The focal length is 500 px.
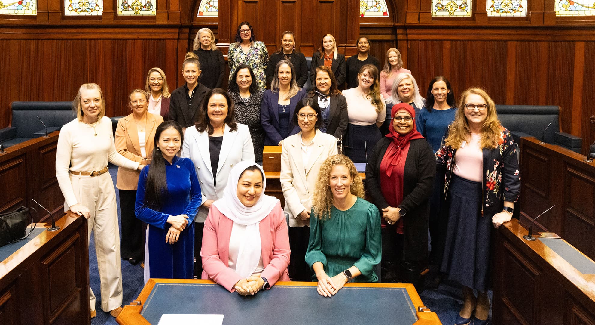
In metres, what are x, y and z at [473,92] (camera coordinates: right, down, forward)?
(1.03, -0.41, 2.95)

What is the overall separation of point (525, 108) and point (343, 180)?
536 cm

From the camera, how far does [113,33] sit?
7523 mm

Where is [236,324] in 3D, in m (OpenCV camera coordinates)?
(-0.23, 0.60, 1.85)

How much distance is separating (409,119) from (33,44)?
6.66m

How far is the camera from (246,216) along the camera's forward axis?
7.97ft

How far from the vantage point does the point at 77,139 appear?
2.94 meters

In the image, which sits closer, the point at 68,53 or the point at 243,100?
the point at 243,100

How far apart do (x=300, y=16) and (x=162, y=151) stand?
3.93m

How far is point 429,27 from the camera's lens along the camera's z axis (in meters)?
7.25

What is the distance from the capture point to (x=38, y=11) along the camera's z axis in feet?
24.4

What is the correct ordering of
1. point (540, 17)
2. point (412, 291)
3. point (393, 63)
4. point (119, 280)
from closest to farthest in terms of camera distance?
point (412, 291) → point (119, 280) → point (393, 63) → point (540, 17)

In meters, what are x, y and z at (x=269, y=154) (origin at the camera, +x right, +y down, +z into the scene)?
(-0.19, -0.05, 3.38)

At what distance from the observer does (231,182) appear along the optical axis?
2.44 metres

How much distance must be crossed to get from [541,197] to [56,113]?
20.7ft

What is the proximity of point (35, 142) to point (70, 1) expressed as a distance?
3.96 meters

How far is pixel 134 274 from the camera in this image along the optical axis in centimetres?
379

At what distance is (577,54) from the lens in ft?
23.4

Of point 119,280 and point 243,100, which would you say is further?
point 243,100

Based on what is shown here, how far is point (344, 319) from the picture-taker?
1903mm

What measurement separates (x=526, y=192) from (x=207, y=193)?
10.4 feet

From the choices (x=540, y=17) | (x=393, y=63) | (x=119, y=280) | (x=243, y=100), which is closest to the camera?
(x=119, y=280)

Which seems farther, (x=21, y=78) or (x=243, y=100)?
(x=21, y=78)
